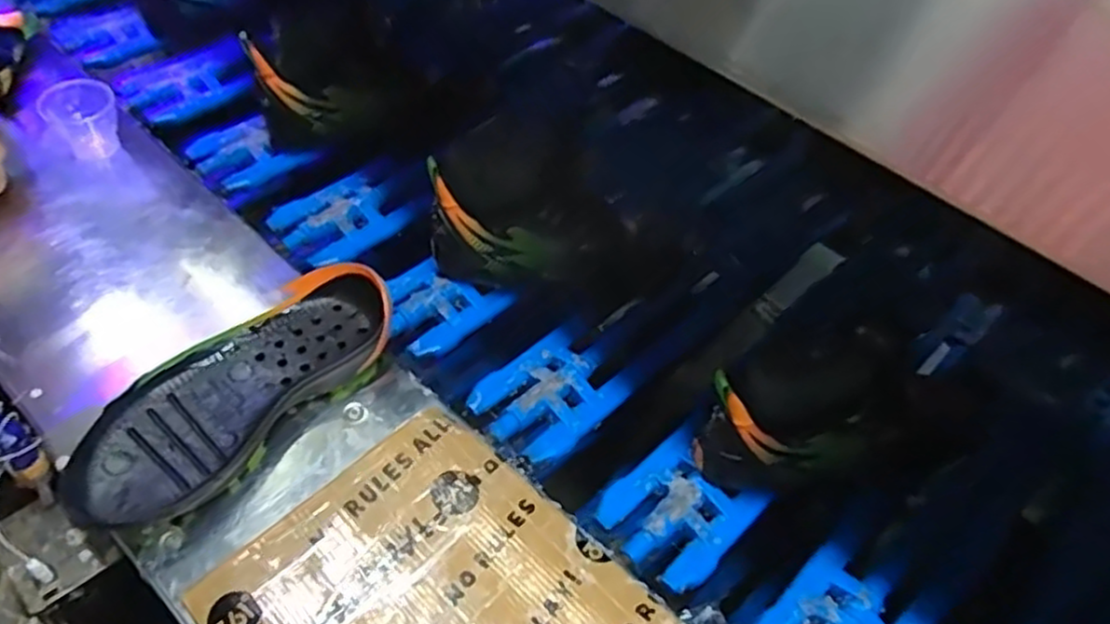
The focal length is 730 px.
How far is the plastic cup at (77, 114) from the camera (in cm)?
68.8
